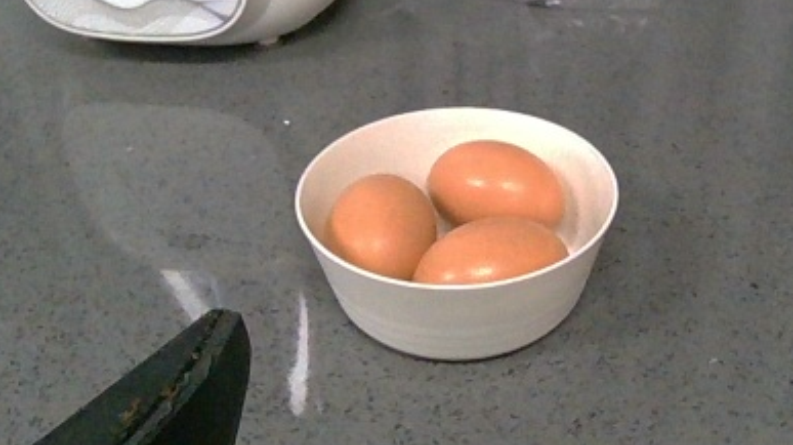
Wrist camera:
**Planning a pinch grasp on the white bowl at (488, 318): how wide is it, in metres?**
around 0.109 m

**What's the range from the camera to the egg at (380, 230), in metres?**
around 0.295 m

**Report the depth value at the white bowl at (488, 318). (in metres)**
around 0.273 m

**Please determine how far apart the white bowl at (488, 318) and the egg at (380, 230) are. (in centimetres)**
around 5.3 cm

